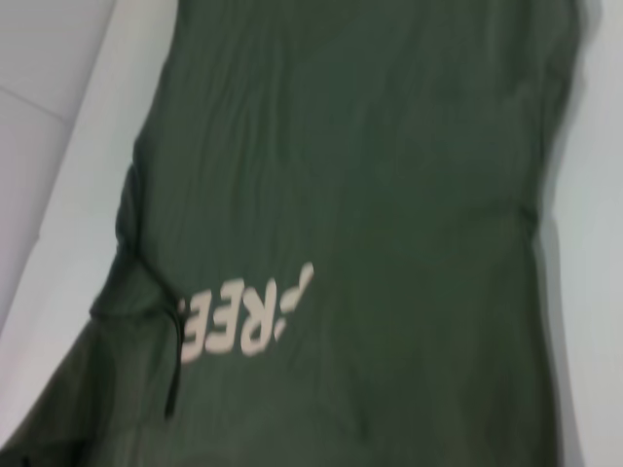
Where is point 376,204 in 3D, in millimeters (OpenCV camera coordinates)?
(36, -19, 354)

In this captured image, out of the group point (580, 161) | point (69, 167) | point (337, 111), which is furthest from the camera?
point (69, 167)

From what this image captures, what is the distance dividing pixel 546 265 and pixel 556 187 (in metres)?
0.038

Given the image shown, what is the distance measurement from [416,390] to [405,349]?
2.2 cm

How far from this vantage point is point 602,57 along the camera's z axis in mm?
282

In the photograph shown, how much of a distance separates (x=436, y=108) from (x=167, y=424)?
289mm

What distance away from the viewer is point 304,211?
16.10 inches

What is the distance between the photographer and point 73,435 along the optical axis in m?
0.501

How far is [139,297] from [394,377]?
29.0 cm

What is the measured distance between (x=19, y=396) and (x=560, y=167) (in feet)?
2.183

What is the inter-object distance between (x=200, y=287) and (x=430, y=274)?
23.4 centimetres

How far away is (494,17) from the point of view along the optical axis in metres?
0.334

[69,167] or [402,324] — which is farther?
[69,167]

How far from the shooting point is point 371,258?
1.112ft

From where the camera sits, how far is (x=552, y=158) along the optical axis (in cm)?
28.2

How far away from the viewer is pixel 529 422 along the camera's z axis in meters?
0.244

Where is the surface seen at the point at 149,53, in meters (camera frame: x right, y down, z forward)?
(-0.241, -0.264, 0.854)

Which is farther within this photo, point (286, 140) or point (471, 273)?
point (286, 140)

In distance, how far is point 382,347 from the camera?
1.011ft

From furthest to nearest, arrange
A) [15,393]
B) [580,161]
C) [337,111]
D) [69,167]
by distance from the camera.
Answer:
[69,167] → [15,393] → [337,111] → [580,161]

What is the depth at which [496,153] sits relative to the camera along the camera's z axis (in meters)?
0.297

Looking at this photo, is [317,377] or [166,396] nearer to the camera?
[317,377]

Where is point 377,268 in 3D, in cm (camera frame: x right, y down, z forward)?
(3.4, 1.8, 33.2)
